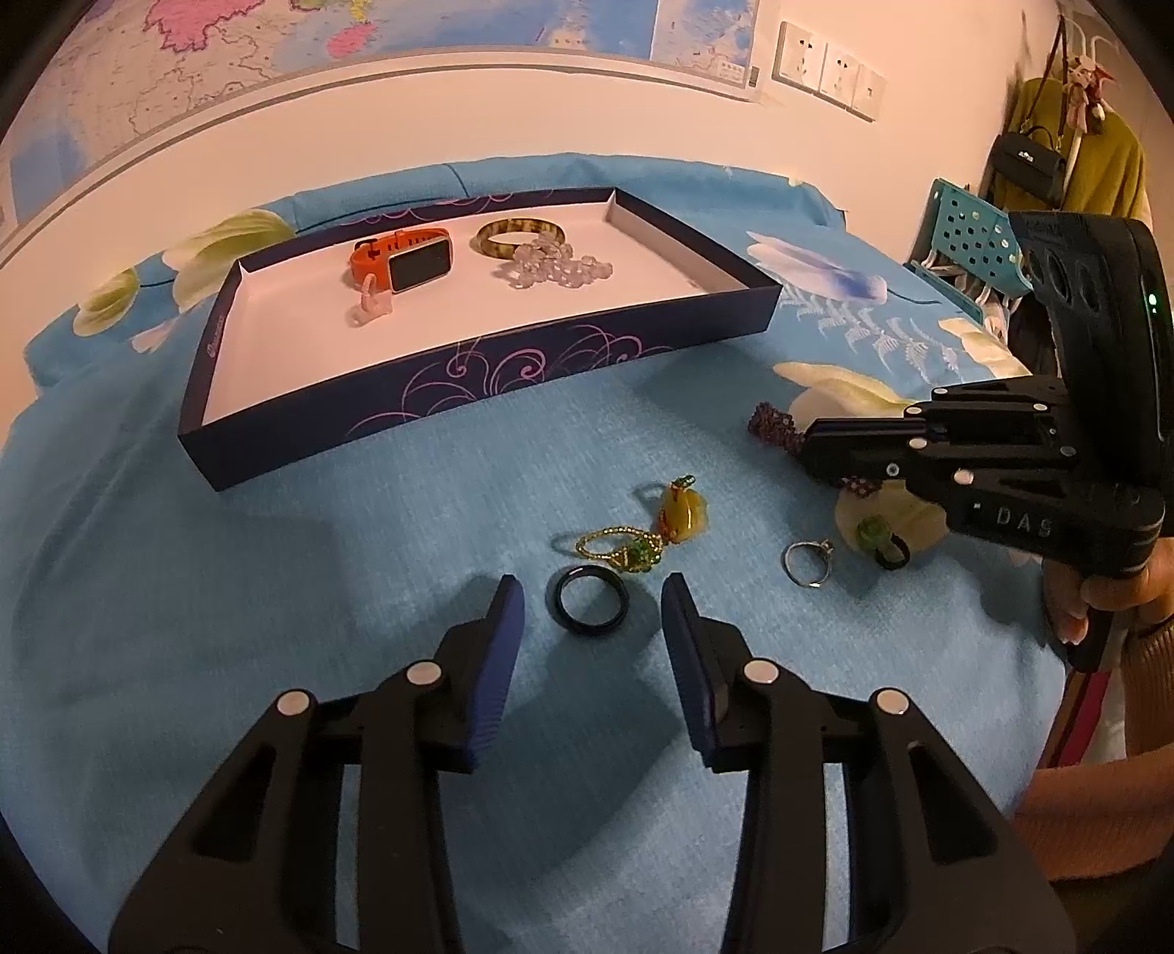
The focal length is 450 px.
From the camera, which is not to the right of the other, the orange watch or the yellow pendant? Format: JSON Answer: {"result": "the orange watch"}
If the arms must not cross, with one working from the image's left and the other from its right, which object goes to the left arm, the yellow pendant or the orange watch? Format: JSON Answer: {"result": "the orange watch"}
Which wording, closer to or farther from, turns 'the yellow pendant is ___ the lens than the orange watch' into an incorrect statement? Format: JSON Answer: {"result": "farther from"}
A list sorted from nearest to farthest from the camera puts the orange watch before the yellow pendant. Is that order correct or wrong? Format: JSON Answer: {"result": "wrong"}
